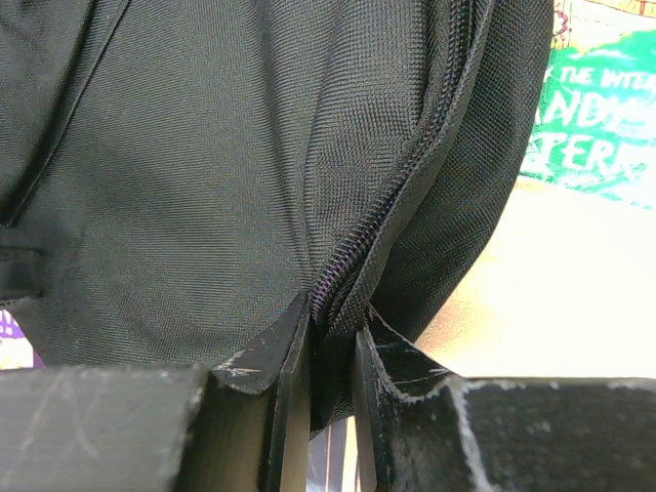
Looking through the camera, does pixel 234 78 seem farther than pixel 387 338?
Yes

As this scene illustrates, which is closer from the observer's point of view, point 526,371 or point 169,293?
point 526,371

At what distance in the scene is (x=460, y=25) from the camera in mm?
104

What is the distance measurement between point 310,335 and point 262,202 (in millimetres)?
73

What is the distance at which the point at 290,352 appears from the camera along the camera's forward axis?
89 millimetres

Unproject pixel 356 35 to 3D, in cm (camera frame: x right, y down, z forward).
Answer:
(0.6, -6.3, 11.7)

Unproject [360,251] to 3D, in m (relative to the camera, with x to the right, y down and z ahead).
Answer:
(0.007, 0.000, 0.113)

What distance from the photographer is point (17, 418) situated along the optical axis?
0.103 feet

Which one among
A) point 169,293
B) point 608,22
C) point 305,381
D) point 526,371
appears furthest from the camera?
point 169,293

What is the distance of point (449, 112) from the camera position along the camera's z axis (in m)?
0.107

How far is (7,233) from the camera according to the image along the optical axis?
0.747 ft

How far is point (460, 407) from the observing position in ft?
0.105

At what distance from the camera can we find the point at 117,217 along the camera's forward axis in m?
0.195

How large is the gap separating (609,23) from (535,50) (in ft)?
0.077

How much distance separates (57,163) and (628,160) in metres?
0.250

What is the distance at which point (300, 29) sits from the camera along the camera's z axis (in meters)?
0.144

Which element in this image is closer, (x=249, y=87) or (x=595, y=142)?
(x=595, y=142)

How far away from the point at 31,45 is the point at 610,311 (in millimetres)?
277

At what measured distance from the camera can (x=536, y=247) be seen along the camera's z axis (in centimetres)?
13.8

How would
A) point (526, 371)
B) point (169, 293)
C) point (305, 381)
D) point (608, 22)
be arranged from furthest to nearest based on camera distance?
point (169, 293), point (526, 371), point (608, 22), point (305, 381)

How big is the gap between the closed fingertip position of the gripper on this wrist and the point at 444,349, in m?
0.046

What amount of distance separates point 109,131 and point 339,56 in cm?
12.8

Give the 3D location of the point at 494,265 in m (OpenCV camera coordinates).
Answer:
(0.057, 0.005, 0.144)

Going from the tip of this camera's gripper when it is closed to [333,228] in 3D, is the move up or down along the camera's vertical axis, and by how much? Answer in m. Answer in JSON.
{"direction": "up", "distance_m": 0.026}

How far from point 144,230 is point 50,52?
9.8 centimetres

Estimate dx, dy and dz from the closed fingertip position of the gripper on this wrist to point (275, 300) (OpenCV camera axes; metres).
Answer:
(-0.023, 0.002, 0.013)

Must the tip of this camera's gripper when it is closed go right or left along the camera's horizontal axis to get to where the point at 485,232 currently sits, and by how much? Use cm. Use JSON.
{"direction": "right", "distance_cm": 5.1}
